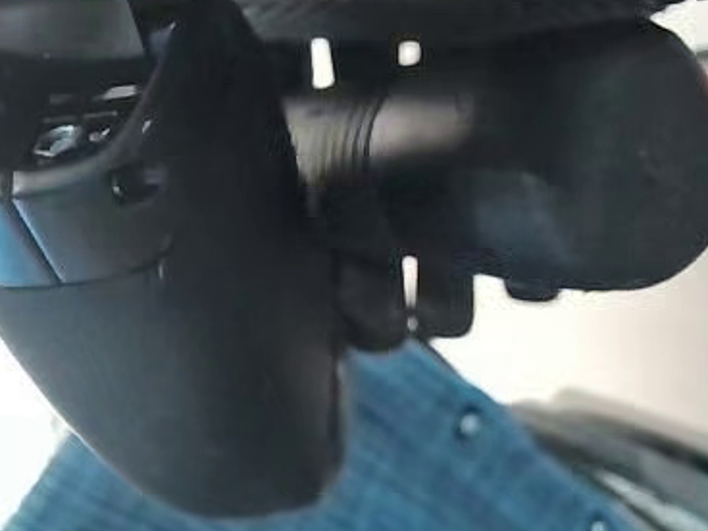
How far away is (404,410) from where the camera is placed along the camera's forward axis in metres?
0.202

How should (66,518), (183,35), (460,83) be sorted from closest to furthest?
(183,35) < (460,83) < (66,518)

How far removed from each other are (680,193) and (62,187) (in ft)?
0.256

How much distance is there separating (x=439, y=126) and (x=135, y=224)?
0.048 m

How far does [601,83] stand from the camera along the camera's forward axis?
3.02 inches

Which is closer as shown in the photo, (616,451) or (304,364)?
(304,364)

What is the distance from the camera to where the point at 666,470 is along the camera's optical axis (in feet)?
1.143

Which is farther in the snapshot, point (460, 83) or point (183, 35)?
point (460, 83)

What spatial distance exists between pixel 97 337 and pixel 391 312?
0.051 metres

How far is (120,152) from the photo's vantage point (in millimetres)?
57

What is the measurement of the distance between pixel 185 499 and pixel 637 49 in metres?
0.088

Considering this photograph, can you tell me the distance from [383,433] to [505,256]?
0.127m

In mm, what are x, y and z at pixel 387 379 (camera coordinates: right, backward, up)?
(12, -200, -39)

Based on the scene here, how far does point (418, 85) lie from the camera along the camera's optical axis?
93 millimetres

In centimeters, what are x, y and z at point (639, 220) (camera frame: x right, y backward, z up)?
(4.0, -7.9, 0.6)

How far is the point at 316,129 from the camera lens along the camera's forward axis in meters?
0.104

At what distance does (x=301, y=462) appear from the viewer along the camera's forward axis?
0.086m

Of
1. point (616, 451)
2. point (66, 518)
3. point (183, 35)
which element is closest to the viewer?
point (183, 35)

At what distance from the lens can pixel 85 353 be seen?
0.223ft

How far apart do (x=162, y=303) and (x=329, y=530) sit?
0.143m

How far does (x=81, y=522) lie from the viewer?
0.463 ft

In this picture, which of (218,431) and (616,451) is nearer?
(218,431)

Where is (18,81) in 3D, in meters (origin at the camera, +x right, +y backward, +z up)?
(-0.035, -0.062, 0.019)
